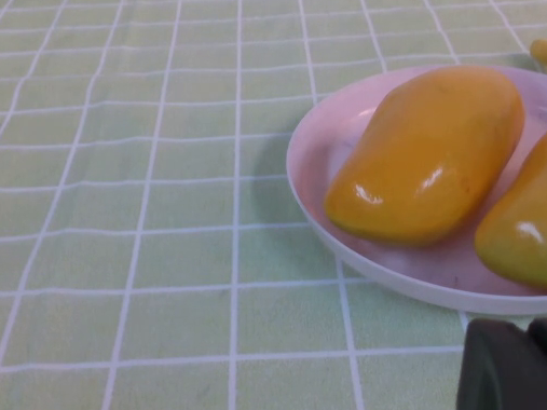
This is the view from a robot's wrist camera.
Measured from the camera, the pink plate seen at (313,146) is 14.2 inches away.
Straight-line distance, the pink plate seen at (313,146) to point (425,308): 4.7 inches.
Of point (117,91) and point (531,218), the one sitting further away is point (117,91).
